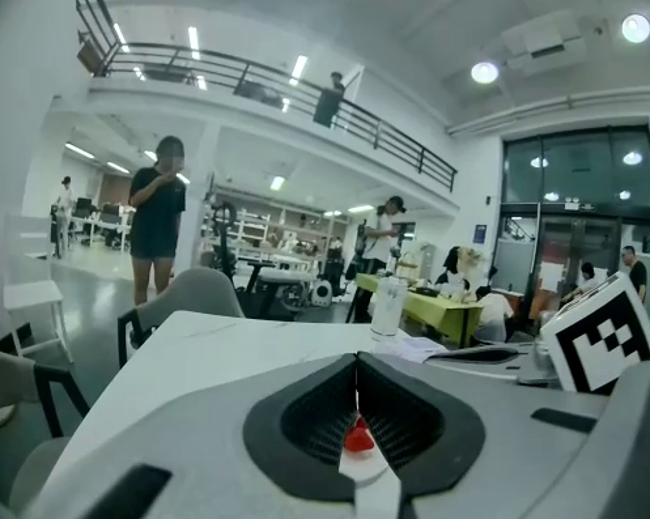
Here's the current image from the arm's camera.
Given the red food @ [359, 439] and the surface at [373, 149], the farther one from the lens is the surface at [373, 149].
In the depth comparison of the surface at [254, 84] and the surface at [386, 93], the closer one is the surface at [254, 84].
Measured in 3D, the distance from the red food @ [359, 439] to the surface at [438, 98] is 6.23 m.
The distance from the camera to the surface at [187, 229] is 2.46 m.
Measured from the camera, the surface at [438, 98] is 3.67 m away.
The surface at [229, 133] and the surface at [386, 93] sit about 3.37 m from each other.
